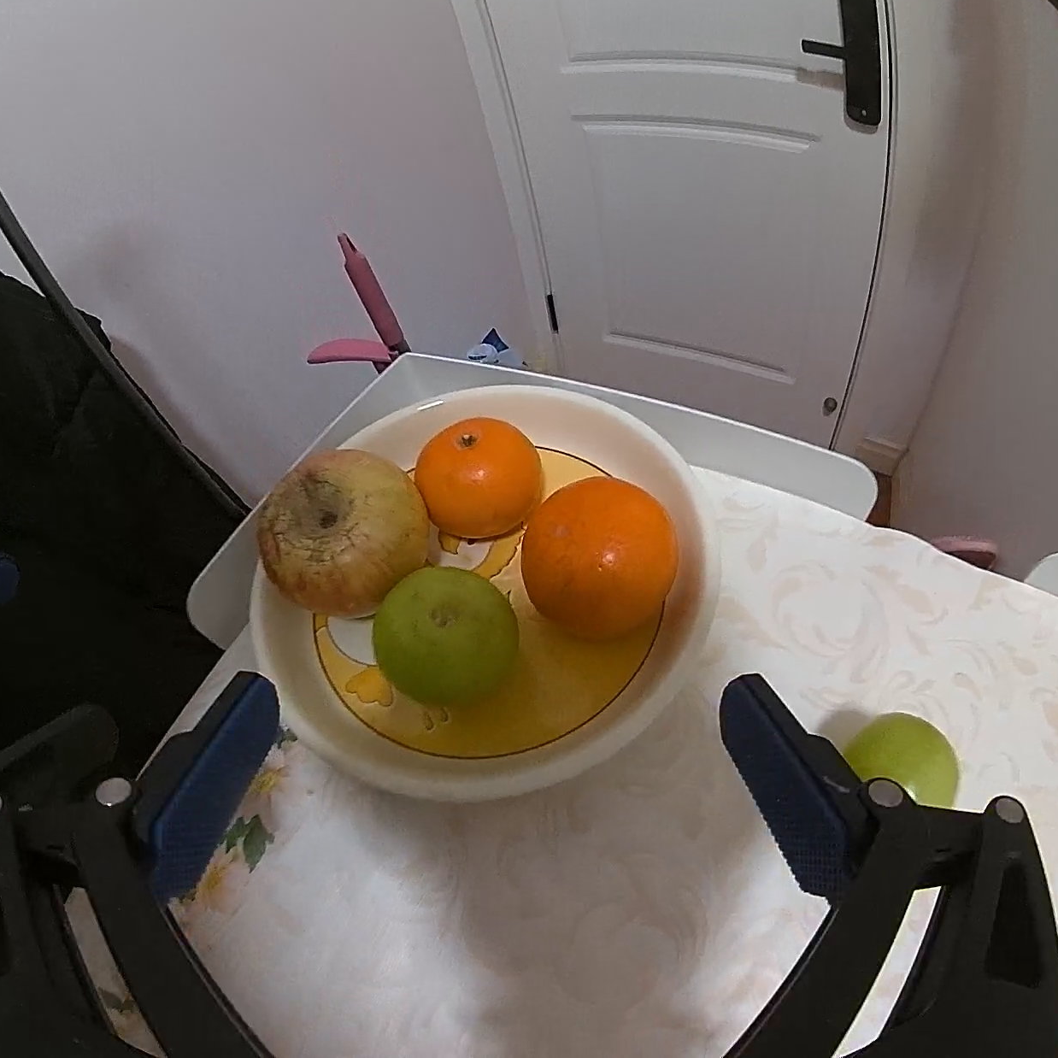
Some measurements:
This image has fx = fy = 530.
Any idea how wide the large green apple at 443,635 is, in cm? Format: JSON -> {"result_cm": 5.1}
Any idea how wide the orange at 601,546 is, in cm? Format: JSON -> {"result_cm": 5.6}
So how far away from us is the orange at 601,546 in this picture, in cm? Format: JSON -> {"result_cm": 17.5}
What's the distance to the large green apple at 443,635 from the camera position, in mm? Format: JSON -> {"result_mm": 170}
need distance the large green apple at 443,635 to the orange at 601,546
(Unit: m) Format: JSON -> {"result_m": 0.061}
